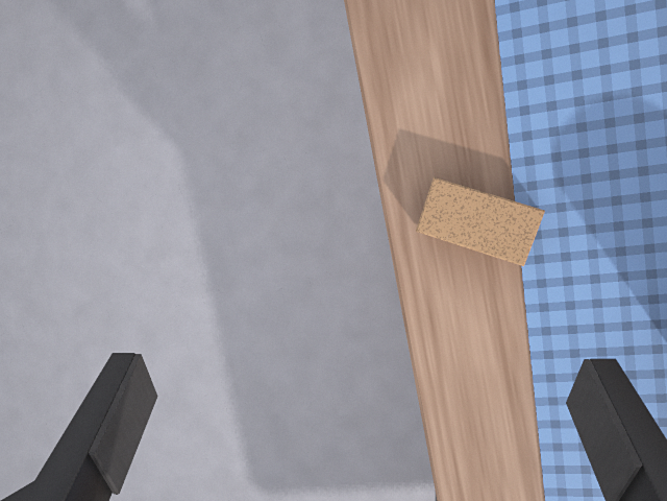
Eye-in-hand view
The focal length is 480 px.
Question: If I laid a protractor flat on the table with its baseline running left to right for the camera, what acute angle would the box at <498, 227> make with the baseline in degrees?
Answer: 17

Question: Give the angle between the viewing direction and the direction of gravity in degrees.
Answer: 15

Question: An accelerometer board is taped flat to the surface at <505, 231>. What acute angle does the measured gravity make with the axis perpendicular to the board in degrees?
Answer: 0

